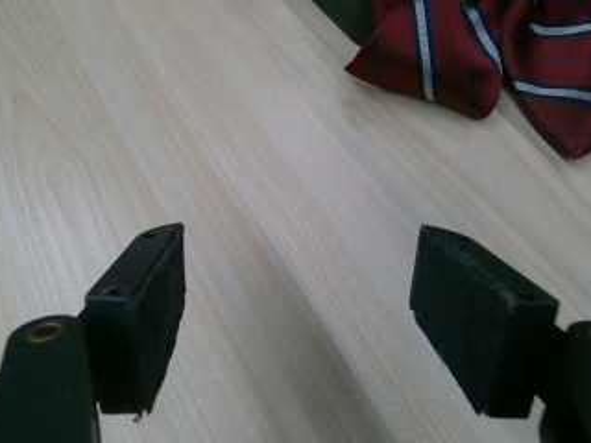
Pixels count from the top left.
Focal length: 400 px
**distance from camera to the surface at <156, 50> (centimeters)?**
20.4 centimeters

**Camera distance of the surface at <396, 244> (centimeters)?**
16.8 centimeters

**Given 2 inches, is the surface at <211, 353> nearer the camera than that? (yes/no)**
no

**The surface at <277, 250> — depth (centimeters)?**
16.6 centimeters

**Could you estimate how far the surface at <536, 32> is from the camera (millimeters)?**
198 millimeters

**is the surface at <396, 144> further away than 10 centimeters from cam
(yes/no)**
yes

